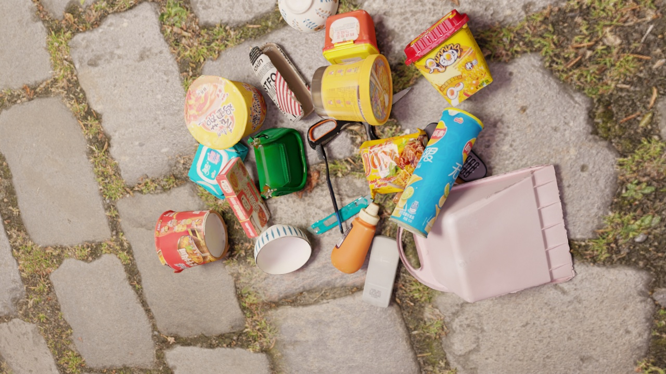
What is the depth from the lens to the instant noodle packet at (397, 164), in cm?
86.1
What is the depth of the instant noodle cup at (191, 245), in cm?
103.5
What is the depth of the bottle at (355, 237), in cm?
93.8
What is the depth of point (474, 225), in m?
0.790
